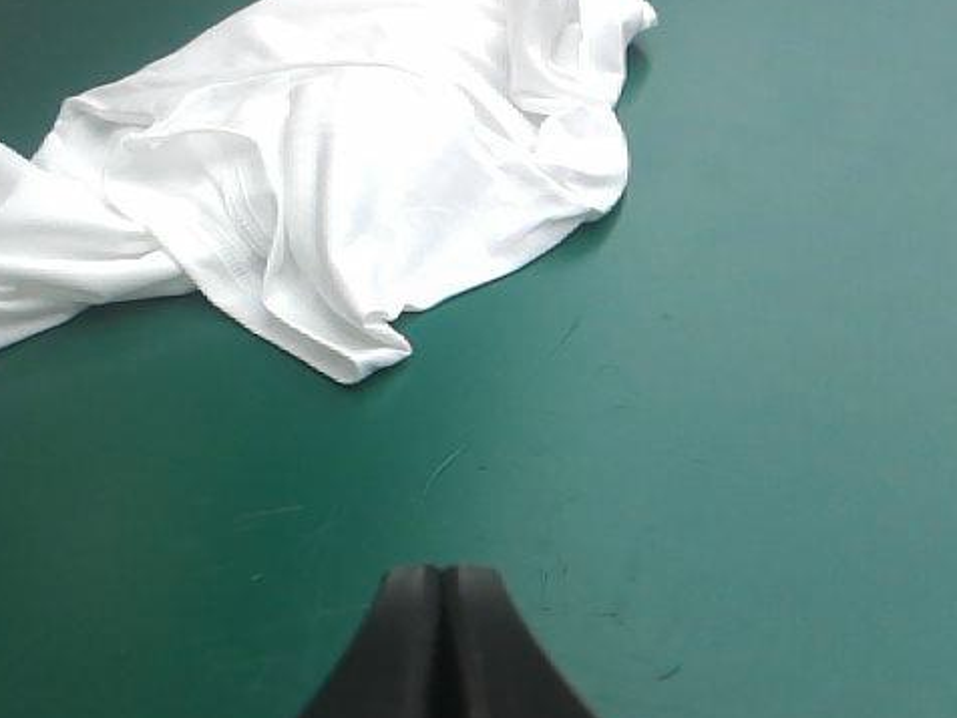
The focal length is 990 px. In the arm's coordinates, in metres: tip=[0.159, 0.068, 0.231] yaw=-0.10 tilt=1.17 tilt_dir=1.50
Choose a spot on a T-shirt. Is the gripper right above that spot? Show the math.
T-shirt: at (288, 165)
Going straight down, the gripper lands: below the image
Offset right in the image ≈ -0.070 m
Offset up in the image ≈ 0.307 m
Image right, in the arm's axes = (cos(yaw), sin(yaw)) = (cos(-0.10), sin(-0.10)) = (0.995, -0.100)
Image up, in the arm's axes = (-sin(yaw), cos(yaw)) = (0.100, 0.995)
Move = offset right · image right + offset up · image up = -0.070 · (0.995, -0.100) + 0.307 · (0.100, 0.995) = (-0.039, 0.312) m
New position = tip + move = (0.159, 0.068) + (-0.039, 0.312) = (0.120, 0.380) m
Distance to move = √((-0.039)² + 0.312²) = 0.314 m
Lined up (within 0.02 m)? 0.314 ≥ 0.02, so no
